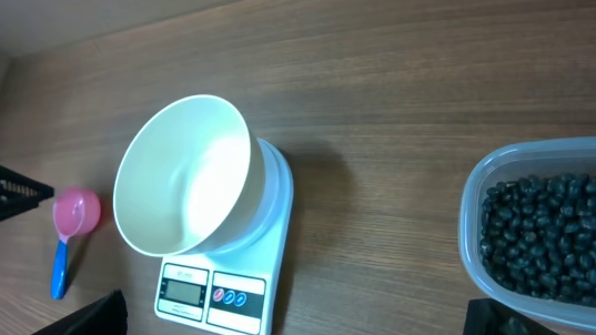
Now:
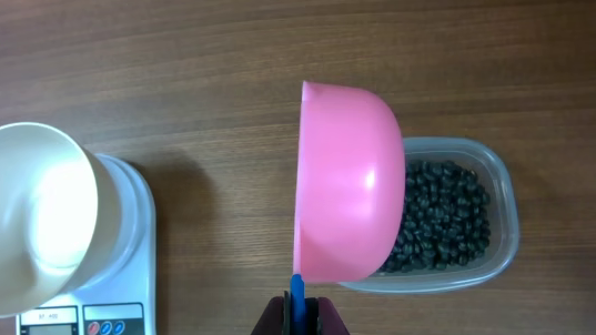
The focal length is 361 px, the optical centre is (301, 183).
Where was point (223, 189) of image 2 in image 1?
[363, 183]
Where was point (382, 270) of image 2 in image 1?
[551, 296]
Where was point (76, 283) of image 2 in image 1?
[212, 243]
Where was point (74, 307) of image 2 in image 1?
[207, 271]
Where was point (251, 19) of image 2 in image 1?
[415, 21]
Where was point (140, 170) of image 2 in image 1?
[286, 156]
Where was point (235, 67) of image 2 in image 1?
[393, 66]
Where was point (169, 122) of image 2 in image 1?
[319, 115]
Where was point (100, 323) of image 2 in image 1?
[225, 291]
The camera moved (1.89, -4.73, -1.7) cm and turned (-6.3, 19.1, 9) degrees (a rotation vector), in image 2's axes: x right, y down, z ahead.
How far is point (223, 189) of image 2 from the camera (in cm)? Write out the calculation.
Match in image 1: (363, 183)
Lens distortion: small
With the camera's turn undone = (363, 183) rotated by (6.3, -19.1, -9) degrees = (238, 143)
Parallax in y = 143 - 189 = -46 px
Pixels from centre = 143 - 183 = -40 px
Depth = (focal length · move down - pixels from centre · move ahead) / parallax = (361 · (-4.73) - (-40) · (-1.7)) / (-46) = (-1707.53 - 68) / (-46) = -1775.53 / (-46) = 38.6 cm
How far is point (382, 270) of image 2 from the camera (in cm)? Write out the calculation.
Match in image 1: (551, 296)
Lens distortion: small
With the camera's turn undone = (551, 296) rotated by (6.3, -19.1, -9) degrees = (408, 215)
Parallax in y = 215 - 270 = -55 px
Pixels from centre = 215 - 183 = 32 px
Depth = (focal length · move down - pixels from centre · move ahead) / parallax = (361 · (-4.73) - 32 · (-1.7)) / (-55) = (-1707.53 - (-54.4)) / (-55) = -1653.13 / (-55) = 30.1 cm
